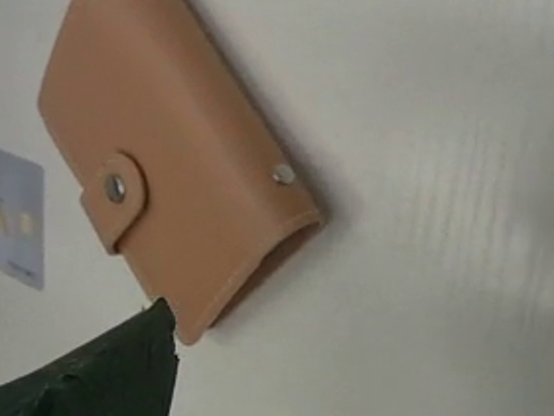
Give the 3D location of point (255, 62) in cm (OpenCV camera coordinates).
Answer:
(-0.6, -4.4, 23.7)

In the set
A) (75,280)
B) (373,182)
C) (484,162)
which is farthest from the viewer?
(75,280)

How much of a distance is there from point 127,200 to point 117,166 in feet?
0.036

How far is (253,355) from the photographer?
0.260m

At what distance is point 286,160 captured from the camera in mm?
226

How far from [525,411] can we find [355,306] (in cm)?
5.8

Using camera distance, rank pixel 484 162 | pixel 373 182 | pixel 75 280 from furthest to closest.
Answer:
pixel 75 280
pixel 373 182
pixel 484 162

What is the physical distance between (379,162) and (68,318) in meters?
0.169

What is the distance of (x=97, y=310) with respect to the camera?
0.314 meters

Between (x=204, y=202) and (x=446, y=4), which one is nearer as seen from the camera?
(x=446, y=4)

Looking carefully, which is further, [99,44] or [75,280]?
[75,280]

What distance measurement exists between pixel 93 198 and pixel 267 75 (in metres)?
0.075

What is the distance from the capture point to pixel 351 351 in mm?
231

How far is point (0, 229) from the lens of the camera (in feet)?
1.147

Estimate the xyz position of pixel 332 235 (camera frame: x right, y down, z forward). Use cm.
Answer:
(1.7, 0.8, 22.8)

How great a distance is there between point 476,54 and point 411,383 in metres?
0.094

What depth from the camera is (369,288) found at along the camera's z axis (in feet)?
0.730

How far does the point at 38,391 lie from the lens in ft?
0.359

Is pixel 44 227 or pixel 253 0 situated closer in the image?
pixel 253 0

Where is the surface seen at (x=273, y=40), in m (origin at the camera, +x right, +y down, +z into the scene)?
(0.000, -0.049, 0.231)

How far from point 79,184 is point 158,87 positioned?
0.202 ft

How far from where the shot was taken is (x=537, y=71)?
17.7 cm

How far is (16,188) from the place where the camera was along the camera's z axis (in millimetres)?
336
